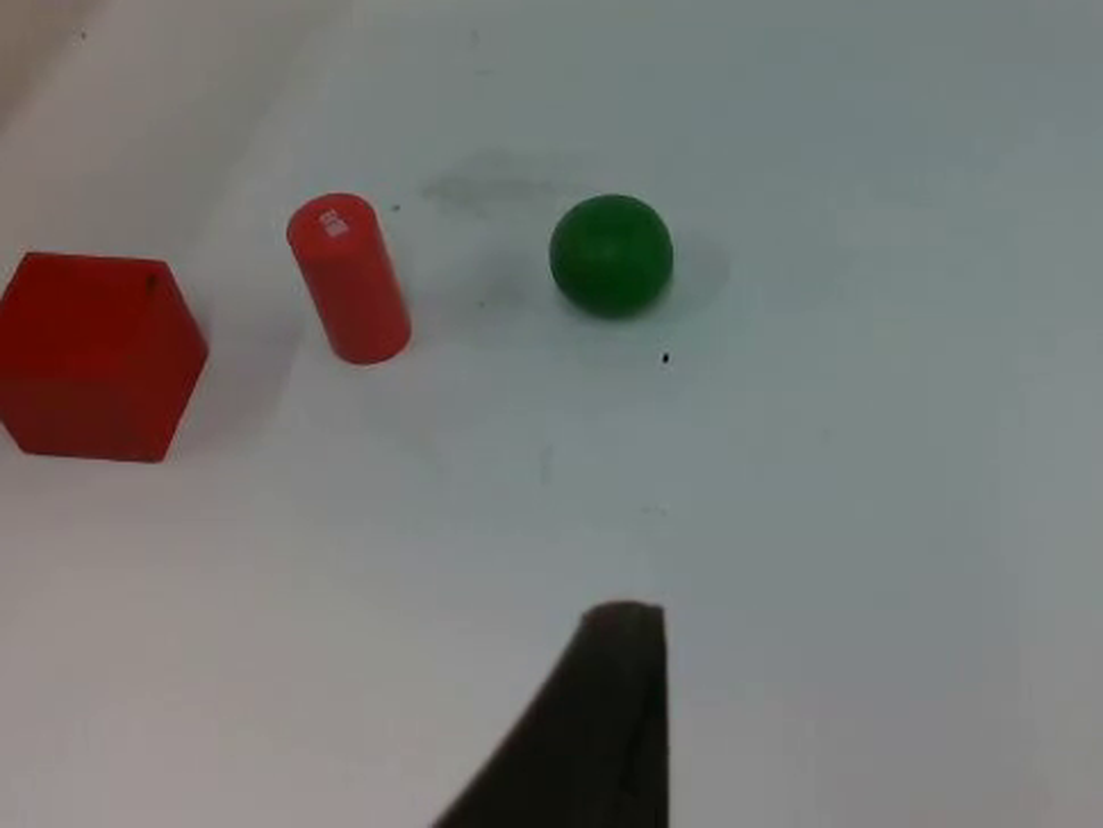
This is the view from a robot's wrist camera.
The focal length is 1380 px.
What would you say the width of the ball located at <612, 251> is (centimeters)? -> 4.5 cm
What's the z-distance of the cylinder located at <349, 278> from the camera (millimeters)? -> 464 mm
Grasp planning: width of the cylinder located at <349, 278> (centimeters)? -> 2.8 cm
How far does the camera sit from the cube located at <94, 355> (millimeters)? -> 442 mm
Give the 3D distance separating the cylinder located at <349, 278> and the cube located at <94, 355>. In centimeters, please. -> 8.1 cm
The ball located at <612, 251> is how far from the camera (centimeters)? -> 48.7 cm
